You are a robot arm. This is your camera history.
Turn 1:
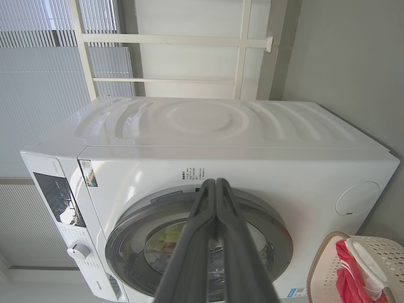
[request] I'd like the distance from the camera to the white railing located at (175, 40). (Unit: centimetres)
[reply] 90.7 centimeters
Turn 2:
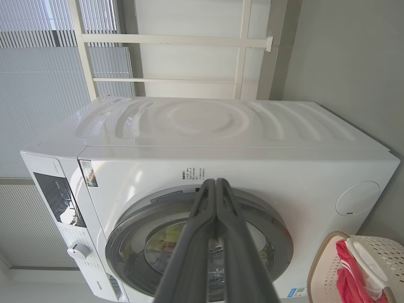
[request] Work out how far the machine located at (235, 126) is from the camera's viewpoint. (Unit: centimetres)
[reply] 49.1 centimeters
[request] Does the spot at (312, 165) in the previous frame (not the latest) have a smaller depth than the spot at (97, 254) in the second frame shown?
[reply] Yes
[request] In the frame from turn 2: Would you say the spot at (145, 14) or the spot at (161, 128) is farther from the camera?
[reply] The spot at (145, 14)
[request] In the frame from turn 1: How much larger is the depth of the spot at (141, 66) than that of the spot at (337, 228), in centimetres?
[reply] 52.0 centimeters
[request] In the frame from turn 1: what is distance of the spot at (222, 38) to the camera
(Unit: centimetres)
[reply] 90.0 centimeters
